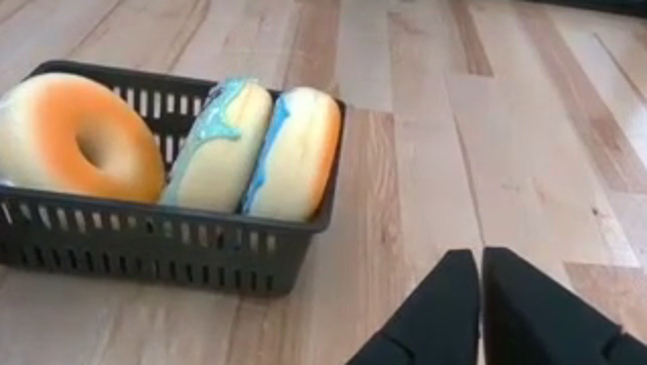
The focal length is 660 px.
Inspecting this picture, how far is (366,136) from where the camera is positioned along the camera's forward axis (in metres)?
0.45

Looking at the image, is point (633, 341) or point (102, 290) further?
point (102, 290)

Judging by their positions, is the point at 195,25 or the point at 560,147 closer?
the point at 560,147

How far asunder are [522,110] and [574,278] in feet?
0.64

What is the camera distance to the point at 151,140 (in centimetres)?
35.1

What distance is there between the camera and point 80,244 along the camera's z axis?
313mm

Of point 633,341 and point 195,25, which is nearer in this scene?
point 633,341

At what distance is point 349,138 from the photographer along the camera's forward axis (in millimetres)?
444

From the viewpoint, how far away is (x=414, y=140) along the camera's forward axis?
44.9 cm

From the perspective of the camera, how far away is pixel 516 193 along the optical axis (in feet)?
1.33

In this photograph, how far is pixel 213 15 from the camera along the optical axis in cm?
59.5

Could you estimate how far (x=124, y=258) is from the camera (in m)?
0.32

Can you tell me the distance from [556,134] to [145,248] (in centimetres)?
30.7

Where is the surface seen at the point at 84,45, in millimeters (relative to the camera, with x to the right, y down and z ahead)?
(-177, -103, 520)

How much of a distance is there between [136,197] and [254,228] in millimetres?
66

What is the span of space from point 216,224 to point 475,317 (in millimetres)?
222

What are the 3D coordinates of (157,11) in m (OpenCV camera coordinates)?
(-0.141, -0.149, 0.590)
